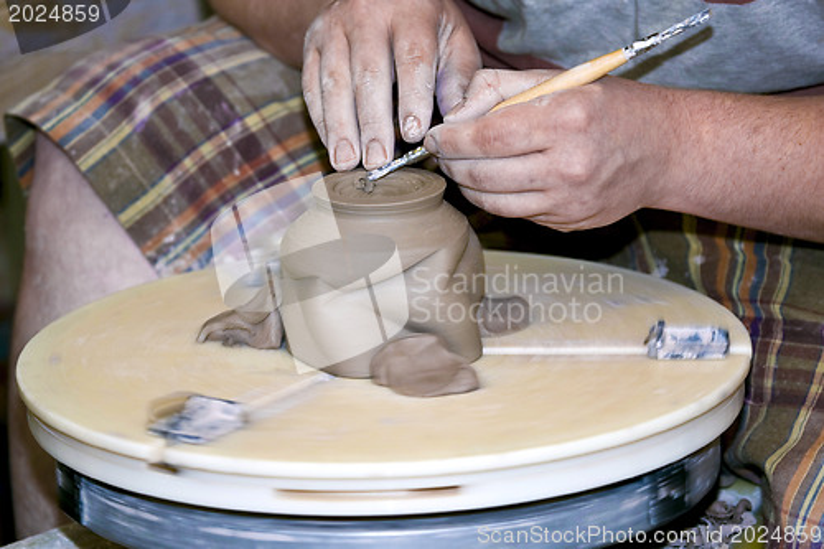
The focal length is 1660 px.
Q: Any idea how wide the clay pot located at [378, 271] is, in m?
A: 0.099 metres.
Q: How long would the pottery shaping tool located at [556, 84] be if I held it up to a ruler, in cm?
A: 18.7 centimetres.
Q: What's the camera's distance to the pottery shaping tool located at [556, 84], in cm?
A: 79.6 centimetres.
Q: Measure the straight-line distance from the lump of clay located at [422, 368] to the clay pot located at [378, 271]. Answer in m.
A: 0.051 metres.
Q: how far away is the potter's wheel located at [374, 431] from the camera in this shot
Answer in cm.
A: 72.1 centimetres.
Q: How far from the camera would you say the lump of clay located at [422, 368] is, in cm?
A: 77.0 centimetres.
